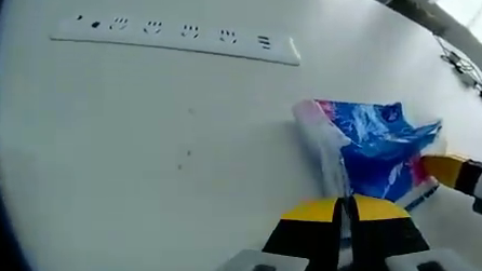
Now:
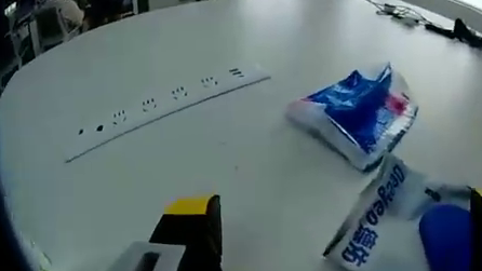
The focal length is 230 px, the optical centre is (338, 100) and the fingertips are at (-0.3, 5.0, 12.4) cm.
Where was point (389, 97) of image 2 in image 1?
[416, 156]
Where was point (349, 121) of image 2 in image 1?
[359, 168]
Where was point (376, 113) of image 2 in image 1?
[392, 170]
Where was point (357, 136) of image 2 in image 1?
[355, 188]
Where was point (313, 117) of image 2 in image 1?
[324, 140]
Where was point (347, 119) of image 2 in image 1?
[358, 164]
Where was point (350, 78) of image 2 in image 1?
[389, 108]
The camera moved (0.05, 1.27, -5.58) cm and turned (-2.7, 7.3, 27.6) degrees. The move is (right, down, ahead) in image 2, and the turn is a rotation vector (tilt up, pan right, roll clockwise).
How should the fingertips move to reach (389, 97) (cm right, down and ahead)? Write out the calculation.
Same point in image 1: (416, 156)
Lens distortion: small
Without the rotation = (416, 156) rotated by (2.7, -7.3, -27.6) degrees = (399, 109)
Shift in y = 109 - 97 = 12 px
Pixels from centre = 109 - 100 = 9 px
Depth = (focal length * move down - pixels from centre * move ahead) / shift = (230 * 1.27 - 9 * (-5.58)) / 12 = (292.1 - (-50.22)) / 12 = 342.32 / 12 = 28.5 cm
Right of the camera: about 6.5 cm
Down from the camera: about -0.3 cm
Offset = (right, down, depth) - fingertips = (6.5, -0.3, 28.5) - (-0.3, 5.0, 12.4) = (6.8, -5.3, 16.1) cm
If I closed now, would that point be between the fingertips? no
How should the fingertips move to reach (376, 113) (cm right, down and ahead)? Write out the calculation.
Same point in image 1: (392, 170)
Lens distortion: small
Without the rotation = (392, 170) rotated by (2.7, -7.3, -27.6) degrees = (385, 132)
Shift in y = 132 - 113 = 19 px
Pixels from centre = 132 - 100 = 32 px
Depth = (focal length * move down - pixels from centre * move ahead) / shift = (230 * 1.27 - 32 * (-5.58)) / 19 = (292.1 - (-178.56)) / 19 = 470.66 / 19 = 24.8 cm
Right of the camera = (x - centre x) * depth / focal length = (376 - 338) * 24.8 / 230 = 4.1 cm
Down from the camera = (y - centre y) * depth / focal length = (113 - 100) * 24.8 / 230 = 1.4 cm
Offset = (right, down, depth) - fingertips = (4.1, 1.4, 24.8) - (-0.3, 5.0, 12.4) = (4.4, -3.6, 12.4) cm
If I closed now, would that point be between the fingertips? no
